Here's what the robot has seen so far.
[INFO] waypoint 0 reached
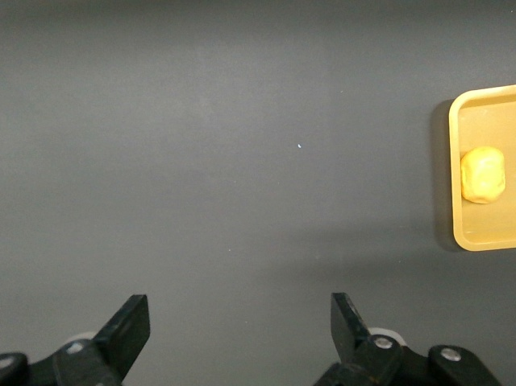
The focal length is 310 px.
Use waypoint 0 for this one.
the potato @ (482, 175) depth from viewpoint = 482 mm
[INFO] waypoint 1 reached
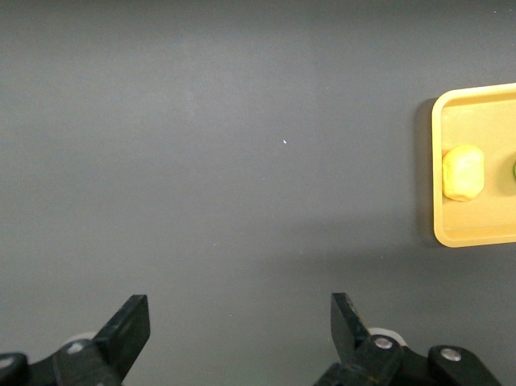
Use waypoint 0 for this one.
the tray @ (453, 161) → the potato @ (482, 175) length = 46 mm
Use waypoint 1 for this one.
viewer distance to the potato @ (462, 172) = 492 mm
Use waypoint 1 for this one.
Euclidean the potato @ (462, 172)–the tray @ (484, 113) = 122 mm
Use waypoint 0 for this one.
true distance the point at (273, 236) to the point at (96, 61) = 439 mm
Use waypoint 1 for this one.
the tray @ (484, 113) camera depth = 522 mm
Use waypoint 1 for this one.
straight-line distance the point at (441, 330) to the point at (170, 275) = 525 mm
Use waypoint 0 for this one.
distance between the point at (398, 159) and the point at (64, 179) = 602 mm
